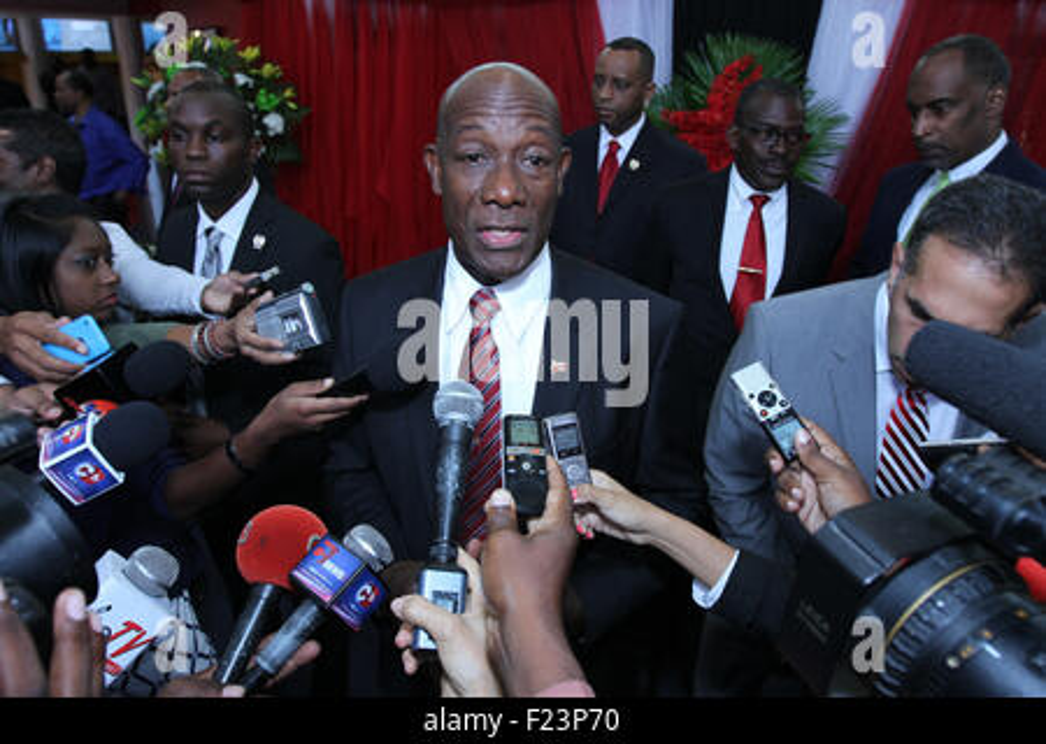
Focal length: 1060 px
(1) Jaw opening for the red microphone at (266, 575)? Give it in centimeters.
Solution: 6.2 centimeters
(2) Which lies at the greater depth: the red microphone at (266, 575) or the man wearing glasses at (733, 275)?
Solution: the man wearing glasses
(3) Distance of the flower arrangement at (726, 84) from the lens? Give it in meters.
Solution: 2.800 meters
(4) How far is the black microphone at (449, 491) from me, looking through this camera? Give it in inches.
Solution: 39.3 inches
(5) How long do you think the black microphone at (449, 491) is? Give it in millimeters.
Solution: 258 millimeters
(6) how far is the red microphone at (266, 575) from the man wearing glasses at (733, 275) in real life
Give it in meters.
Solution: 1.444 meters
